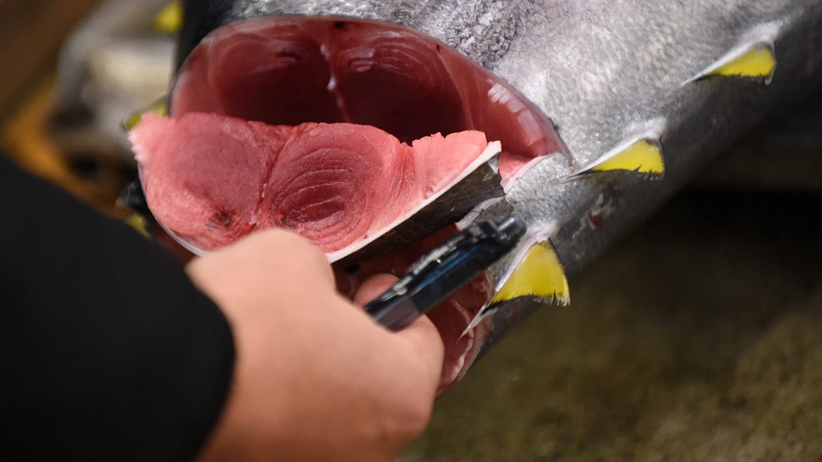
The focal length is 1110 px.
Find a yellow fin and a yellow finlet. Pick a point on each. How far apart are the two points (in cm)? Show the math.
Yellow fin: pixel (537, 277), depth ≈ 54.4 cm
Yellow finlet: pixel (628, 159), depth ≈ 57.0 cm
Offset across the image ≈ 7.8 cm
Depth offset = 57.0 − 54.4 = 2.6 cm
Total distance = √(offset across the image² + depth offset²) = √(7.8² + 2.6²) = 8.2 cm
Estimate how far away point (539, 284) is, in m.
0.55
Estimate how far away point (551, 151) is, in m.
0.57
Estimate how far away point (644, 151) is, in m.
0.58
